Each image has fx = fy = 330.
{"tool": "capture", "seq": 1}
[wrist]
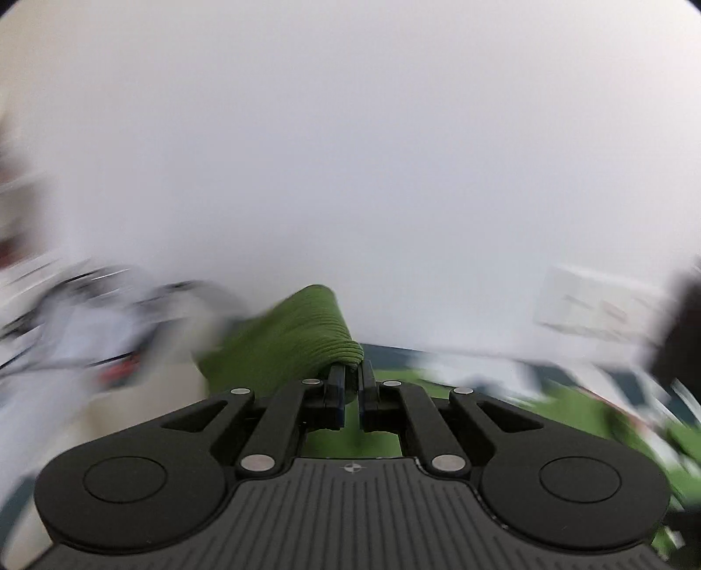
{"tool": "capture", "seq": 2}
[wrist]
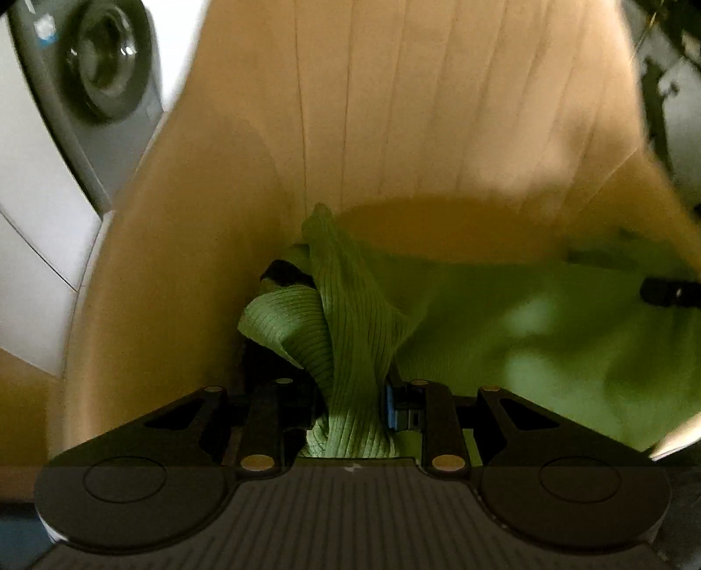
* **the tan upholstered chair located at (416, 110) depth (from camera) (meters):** 0.289
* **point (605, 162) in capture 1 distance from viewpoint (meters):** 0.317
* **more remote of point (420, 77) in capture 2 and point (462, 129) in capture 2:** point (462, 129) in capture 2
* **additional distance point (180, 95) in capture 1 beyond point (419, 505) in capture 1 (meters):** 0.277
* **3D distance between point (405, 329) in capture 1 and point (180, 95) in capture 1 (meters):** 0.440
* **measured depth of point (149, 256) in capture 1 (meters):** 0.432
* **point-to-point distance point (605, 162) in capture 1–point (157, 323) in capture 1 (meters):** 0.653
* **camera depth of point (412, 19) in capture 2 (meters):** 0.214
